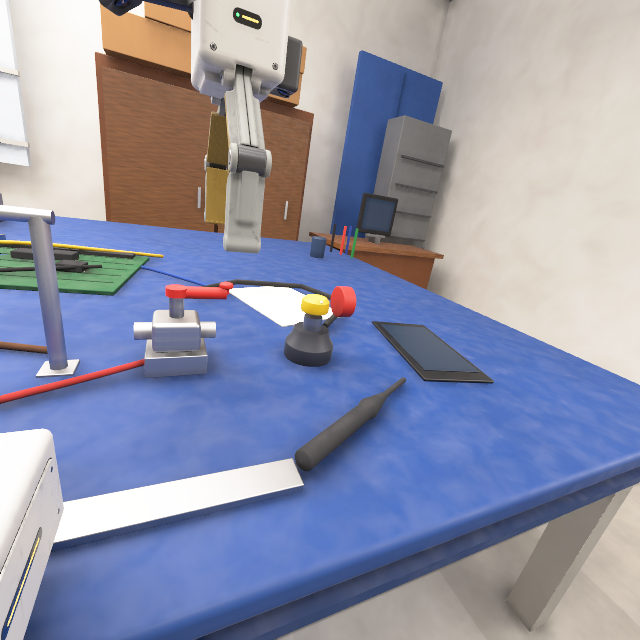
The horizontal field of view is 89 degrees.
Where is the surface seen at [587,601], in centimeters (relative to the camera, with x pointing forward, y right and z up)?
(102.5, 84.2, -88.6)

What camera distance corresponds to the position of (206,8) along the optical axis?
0.676ft

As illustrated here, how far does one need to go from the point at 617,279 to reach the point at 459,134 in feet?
6.89

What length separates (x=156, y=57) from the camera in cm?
207.1

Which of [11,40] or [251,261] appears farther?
[11,40]

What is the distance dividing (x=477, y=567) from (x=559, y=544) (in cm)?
33.7

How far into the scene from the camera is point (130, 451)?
1.195ft

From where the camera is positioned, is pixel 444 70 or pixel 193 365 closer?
pixel 193 365

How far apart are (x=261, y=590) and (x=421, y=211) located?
3671 mm

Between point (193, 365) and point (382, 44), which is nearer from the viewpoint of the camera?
point (193, 365)

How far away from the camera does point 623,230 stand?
2156 millimetres

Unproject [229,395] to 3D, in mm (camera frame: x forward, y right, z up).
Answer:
(489, -136, -113)

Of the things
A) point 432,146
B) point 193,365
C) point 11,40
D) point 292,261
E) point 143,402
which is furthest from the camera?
point 432,146

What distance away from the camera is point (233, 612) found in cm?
25.1

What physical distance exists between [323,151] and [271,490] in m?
3.79

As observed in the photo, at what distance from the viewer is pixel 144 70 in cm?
215.4

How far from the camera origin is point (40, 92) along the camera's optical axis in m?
2.54

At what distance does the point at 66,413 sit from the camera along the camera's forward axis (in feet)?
1.32

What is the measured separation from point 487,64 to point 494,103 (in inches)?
16.39

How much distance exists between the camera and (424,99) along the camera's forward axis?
3426mm

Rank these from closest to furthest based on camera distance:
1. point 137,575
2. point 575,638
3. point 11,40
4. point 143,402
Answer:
1. point 137,575
2. point 143,402
3. point 575,638
4. point 11,40

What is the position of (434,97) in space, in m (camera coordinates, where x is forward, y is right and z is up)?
(3.461, 1.217, 2.364)

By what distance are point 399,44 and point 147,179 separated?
9.907 ft
